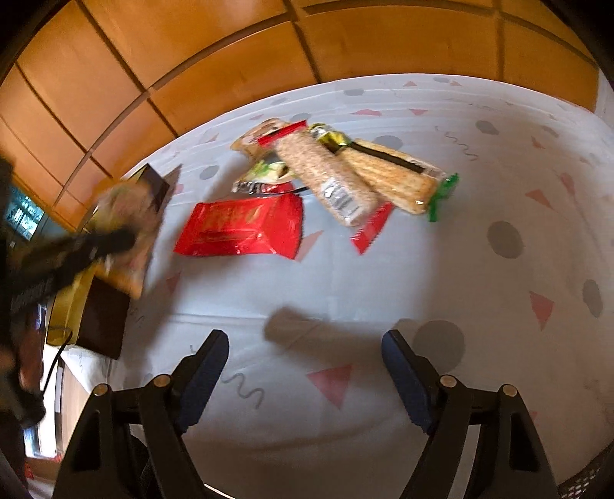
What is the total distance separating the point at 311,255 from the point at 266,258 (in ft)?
0.12

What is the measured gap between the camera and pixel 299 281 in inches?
6.10

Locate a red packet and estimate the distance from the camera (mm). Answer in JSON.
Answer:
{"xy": [241, 226], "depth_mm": 171}

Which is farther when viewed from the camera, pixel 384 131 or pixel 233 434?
pixel 384 131

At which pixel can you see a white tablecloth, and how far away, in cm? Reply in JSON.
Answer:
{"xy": [460, 268], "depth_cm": 12.6}

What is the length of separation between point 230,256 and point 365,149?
0.473 ft

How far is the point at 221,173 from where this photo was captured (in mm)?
259

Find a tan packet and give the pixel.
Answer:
(261, 134)

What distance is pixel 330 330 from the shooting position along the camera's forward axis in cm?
13.3

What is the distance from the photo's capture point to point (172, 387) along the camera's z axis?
6.6cm

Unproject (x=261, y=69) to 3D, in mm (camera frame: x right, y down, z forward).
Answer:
(-86, -385, 330)

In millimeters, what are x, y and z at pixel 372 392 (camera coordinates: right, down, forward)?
(35, 66, 109)

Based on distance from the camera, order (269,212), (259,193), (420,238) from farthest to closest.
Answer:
1. (259,193)
2. (269,212)
3. (420,238)

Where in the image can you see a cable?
[58, 353]

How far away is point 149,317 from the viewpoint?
187mm

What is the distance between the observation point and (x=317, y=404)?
0.11 meters

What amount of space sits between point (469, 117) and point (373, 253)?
23.7 centimetres

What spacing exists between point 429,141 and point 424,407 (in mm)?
230

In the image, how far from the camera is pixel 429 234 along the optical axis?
5.65 inches

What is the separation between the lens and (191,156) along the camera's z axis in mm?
328
